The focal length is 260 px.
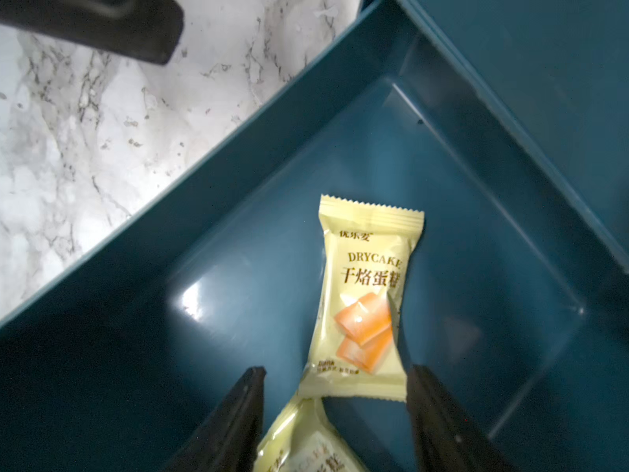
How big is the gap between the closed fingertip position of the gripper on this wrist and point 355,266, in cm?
5.2

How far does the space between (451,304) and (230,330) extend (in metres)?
0.12

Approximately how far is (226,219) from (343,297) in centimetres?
7.2

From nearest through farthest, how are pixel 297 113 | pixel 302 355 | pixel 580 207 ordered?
pixel 580 207 → pixel 297 113 → pixel 302 355

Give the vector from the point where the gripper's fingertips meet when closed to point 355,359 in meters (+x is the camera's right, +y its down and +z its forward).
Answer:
(0.013, 0.003, 0.026)

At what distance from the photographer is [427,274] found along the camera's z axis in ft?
0.48

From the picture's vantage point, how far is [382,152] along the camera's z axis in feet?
0.50

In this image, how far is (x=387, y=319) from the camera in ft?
0.41

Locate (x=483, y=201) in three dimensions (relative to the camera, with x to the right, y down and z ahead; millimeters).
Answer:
(102, -19, 153)

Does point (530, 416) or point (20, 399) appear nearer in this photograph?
point (20, 399)

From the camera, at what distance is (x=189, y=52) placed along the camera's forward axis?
15.2 centimetres

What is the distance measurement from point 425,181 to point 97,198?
17.8 centimetres

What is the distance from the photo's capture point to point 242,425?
3.14 inches

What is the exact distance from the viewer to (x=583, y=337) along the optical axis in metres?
0.14

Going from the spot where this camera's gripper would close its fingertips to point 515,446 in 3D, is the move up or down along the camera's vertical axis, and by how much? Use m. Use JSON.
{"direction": "down", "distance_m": 0.050}

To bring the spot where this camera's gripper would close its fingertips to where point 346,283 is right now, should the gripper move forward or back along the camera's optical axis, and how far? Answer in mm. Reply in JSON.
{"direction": "forward", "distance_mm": 33}

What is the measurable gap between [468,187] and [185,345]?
17.6cm

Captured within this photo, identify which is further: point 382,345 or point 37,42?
point 37,42

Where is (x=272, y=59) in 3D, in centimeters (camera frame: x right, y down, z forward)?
(-2.4, -9.5, 15.4)

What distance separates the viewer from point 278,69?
0.15 metres

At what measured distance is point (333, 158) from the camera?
150 millimetres

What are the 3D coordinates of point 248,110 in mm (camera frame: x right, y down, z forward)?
(-37, -66, 151)

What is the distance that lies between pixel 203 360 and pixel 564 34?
0.606 feet

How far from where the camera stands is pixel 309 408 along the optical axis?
0.390 ft

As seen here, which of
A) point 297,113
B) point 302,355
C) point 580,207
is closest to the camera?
point 580,207

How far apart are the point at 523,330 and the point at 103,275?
0.21 meters

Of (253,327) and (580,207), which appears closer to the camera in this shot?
(580,207)
